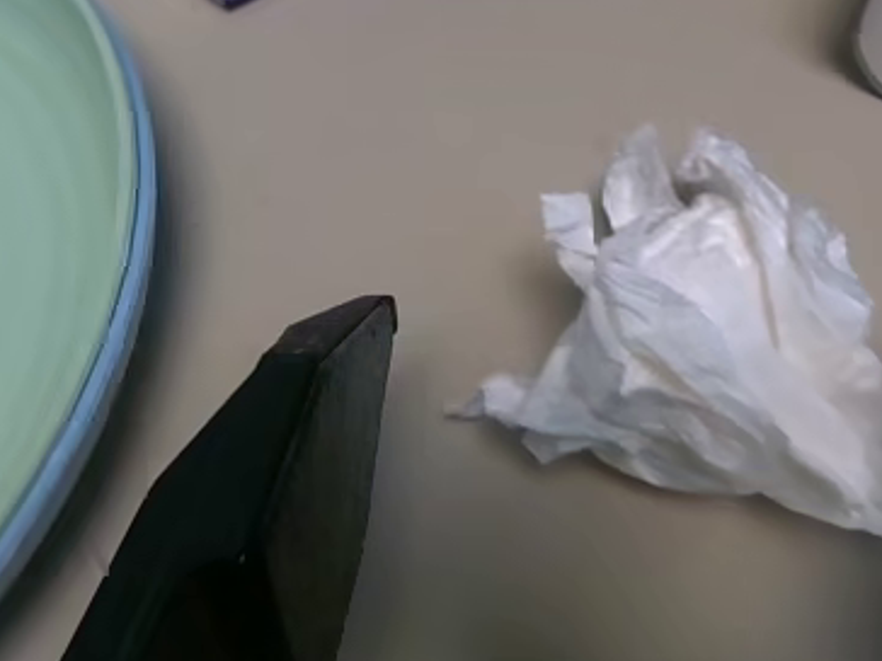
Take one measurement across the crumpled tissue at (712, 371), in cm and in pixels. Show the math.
Physical span ≈ 4.8 cm
Endpoints: (683, 492), (762, 173)
Apparent span = √((762 − 683)² + (492 − 173)²) = 329 px
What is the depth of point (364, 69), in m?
0.194
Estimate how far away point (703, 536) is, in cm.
14.2
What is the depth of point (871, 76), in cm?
18.4
